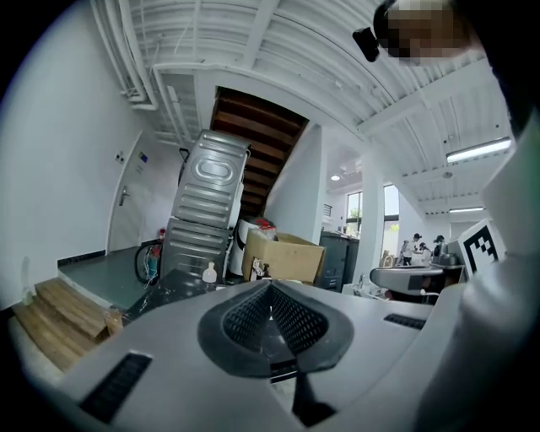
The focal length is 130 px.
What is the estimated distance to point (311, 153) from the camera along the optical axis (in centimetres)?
154.0

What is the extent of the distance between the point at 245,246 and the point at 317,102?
5.817 ft

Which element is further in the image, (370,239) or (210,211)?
(370,239)

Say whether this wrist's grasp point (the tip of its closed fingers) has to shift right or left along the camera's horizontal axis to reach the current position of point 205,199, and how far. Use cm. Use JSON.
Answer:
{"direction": "left", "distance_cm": 52.2}

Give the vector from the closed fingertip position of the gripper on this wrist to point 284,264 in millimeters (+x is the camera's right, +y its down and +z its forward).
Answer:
(97, 286, 755)

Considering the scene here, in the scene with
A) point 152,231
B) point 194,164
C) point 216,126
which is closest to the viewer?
point 194,164

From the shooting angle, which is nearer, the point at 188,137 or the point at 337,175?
the point at 188,137

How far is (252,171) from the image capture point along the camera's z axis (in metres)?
2.21

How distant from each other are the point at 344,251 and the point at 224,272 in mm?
1481

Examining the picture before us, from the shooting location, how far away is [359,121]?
4.459 ft

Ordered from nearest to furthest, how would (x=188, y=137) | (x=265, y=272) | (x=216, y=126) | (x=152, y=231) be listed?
(x=265, y=272) → (x=216, y=126) → (x=188, y=137) → (x=152, y=231)

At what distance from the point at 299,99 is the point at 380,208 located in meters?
1.69

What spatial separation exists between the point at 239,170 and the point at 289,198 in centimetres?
100.2

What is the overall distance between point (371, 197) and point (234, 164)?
5.742 ft

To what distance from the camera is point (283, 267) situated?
0.86 metres

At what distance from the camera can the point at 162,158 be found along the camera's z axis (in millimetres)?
2301

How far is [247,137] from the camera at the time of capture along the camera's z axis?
5.724ft

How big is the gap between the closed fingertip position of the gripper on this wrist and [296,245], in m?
0.81

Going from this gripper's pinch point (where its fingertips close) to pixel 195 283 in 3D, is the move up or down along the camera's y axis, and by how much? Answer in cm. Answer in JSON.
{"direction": "down", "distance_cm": 31.5}

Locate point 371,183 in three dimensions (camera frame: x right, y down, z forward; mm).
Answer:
(1426, -465, 1478)

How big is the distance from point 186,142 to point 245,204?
1.87m

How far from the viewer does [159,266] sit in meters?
0.82

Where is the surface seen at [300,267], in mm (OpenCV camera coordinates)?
(235, 392, 916)

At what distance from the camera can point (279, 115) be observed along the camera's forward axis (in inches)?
57.47

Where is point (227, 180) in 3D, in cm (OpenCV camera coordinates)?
(-35.6, -30.0, 101.7)

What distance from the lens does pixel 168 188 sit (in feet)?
8.03
